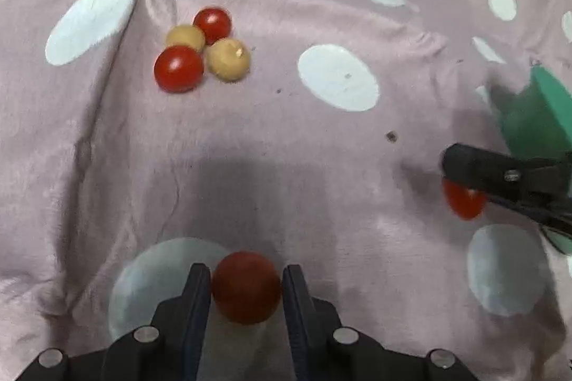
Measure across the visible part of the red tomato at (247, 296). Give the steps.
True size ≈ 3.0 cm
Edges: (241, 250), (251, 324)
Size in pixels = √((251 − 241)² + (324 − 250)²) = 75 px
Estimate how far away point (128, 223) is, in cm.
14.1
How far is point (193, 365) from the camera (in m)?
0.08
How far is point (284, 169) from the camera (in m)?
0.17
